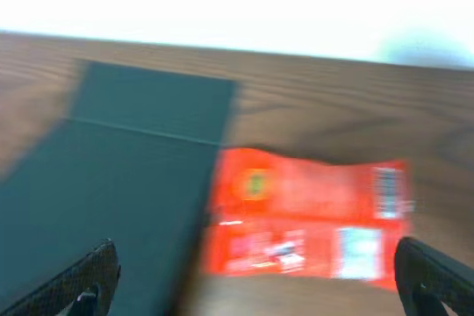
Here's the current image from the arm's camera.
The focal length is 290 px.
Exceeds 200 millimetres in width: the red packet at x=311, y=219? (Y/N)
N

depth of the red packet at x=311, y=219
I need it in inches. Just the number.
9.3

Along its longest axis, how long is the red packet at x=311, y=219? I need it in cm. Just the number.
17.1

